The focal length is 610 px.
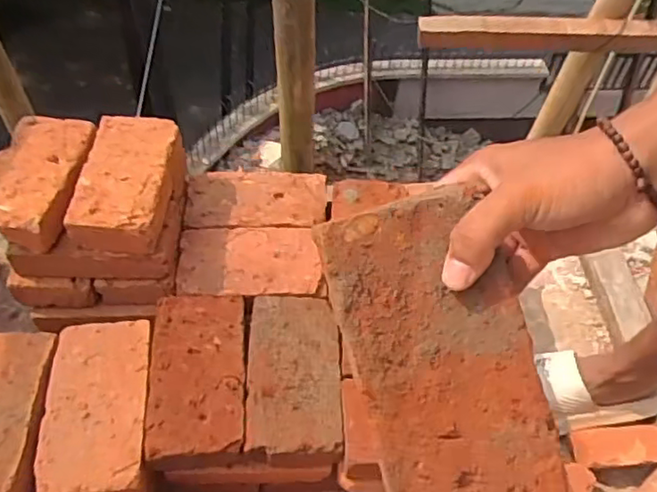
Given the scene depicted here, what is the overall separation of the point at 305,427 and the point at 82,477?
226 mm

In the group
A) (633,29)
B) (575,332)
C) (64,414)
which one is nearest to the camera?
(64,414)

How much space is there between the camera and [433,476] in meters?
0.34

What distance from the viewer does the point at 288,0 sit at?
1.02 m

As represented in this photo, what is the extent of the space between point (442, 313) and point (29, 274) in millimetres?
580

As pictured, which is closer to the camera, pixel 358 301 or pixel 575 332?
pixel 358 301

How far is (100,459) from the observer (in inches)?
24.08

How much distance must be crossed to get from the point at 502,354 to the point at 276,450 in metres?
0.36

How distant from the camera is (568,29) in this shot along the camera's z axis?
113.7cm

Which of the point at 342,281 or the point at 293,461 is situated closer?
the point at 342,281

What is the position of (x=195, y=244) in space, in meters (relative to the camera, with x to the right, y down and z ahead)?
(-0.172, -0.002, 0.791)

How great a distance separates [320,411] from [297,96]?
0.69 metres

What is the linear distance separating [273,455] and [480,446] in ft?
1.12

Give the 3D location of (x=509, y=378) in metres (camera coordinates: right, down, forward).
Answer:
(0.101, 0.074, 0.340)

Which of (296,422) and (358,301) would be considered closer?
(358,301)

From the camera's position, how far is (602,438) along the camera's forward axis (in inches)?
31.36

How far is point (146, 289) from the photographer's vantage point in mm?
766

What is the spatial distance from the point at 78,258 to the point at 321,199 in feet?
1.07

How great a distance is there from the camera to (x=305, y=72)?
1.16 metres

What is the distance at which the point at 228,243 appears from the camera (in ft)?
2.61

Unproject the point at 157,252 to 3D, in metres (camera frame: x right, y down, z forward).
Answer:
(-0.204, 0.008, 0.727)

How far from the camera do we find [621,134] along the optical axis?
0.31 m

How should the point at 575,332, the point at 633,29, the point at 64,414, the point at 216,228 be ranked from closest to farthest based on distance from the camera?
the point at 64,414 → the point at 216,228 → the point at 575,332 → the point at 633,29
